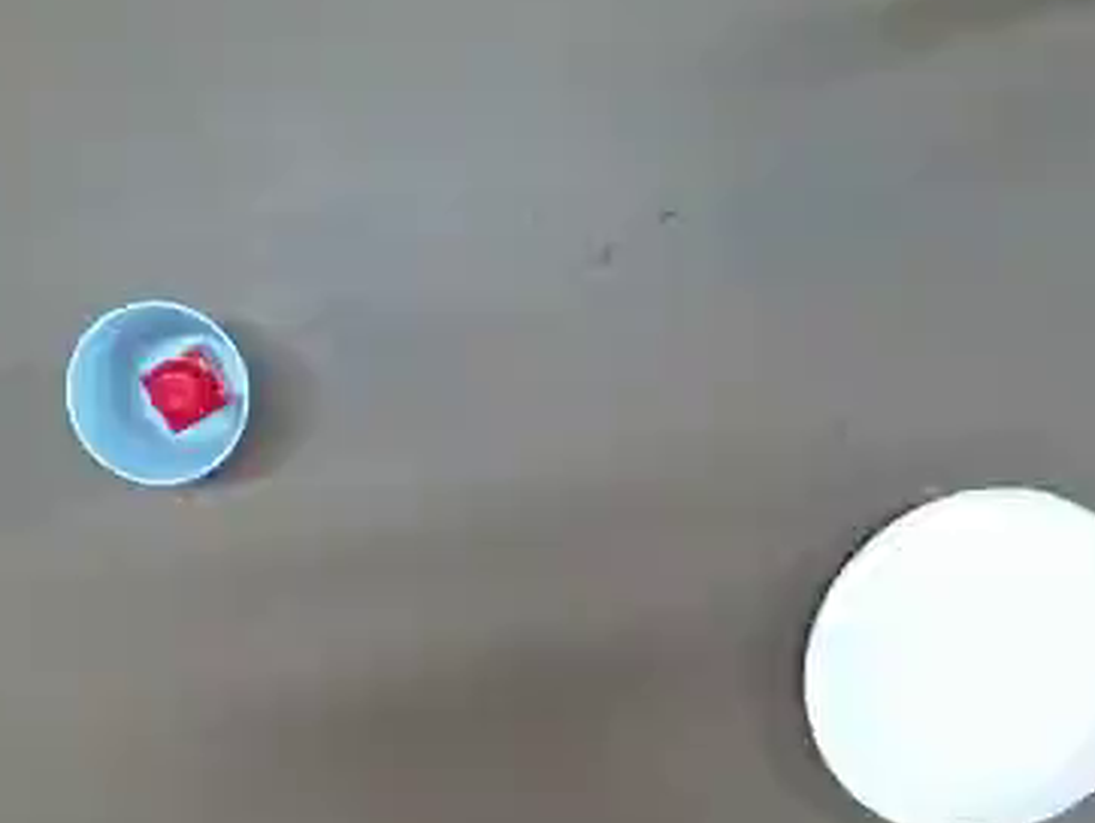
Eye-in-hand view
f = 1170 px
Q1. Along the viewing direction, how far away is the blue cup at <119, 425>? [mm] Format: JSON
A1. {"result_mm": 528}

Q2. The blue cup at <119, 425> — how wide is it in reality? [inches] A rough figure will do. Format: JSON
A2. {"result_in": 3}

